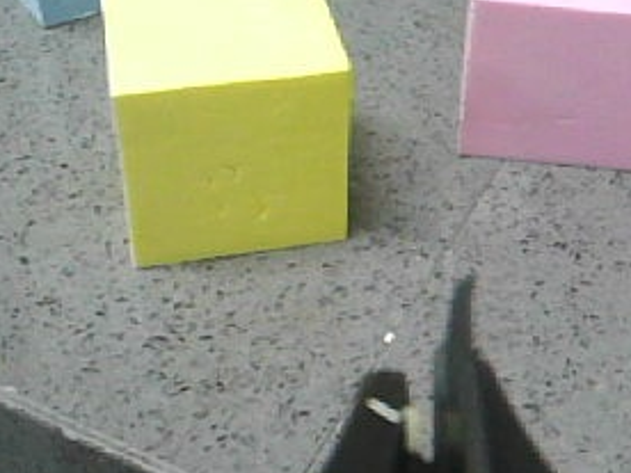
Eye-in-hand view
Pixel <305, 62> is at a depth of 28.7 cm.
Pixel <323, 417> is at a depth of 28.5 cm.
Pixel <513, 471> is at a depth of 9.1 cm.
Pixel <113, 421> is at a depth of 28.5 cm.
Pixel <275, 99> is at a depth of 28.7 cm.
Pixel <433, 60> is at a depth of 39.3 cm.
